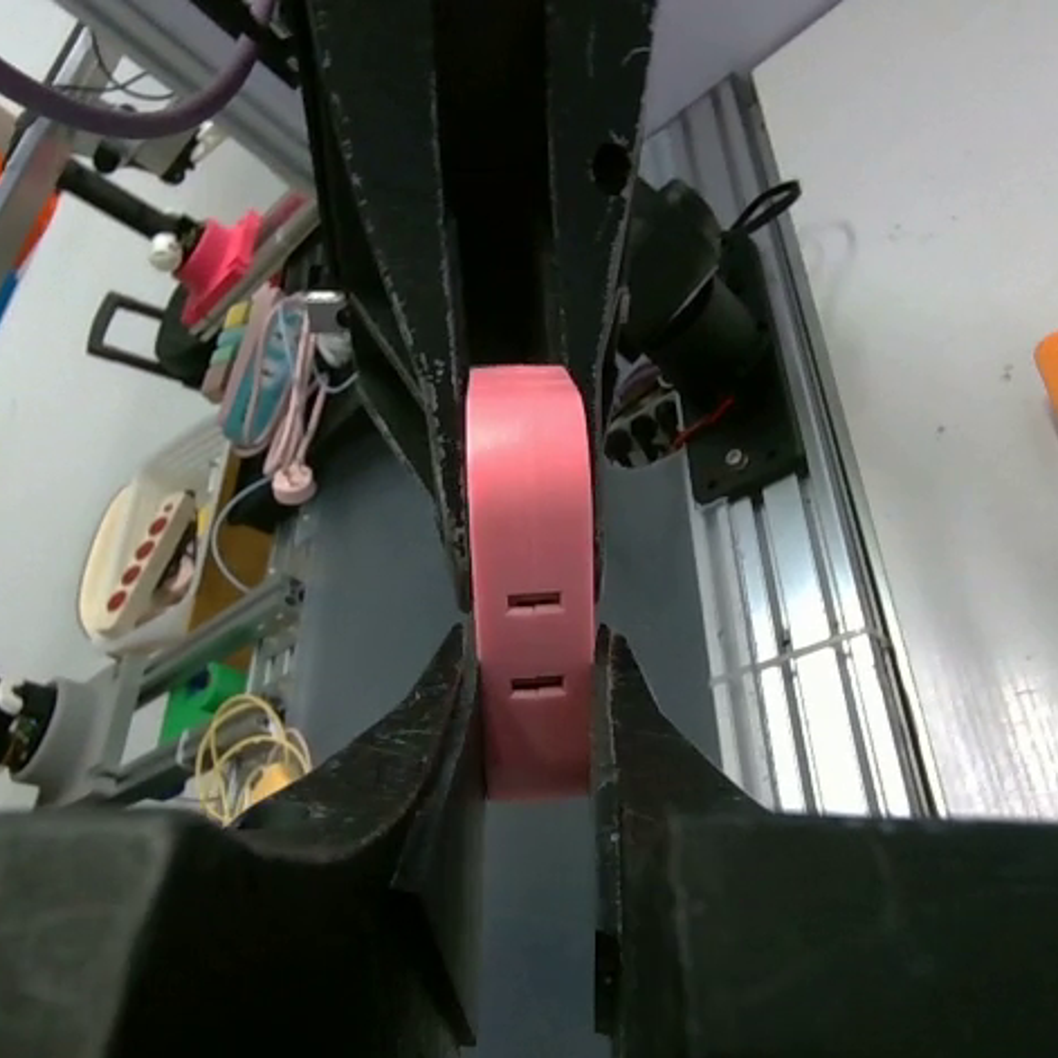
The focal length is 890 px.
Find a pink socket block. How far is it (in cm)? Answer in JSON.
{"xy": [526, 436], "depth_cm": 12.2}
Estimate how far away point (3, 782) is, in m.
1.187
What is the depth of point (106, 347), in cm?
177.2
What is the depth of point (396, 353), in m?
0.188
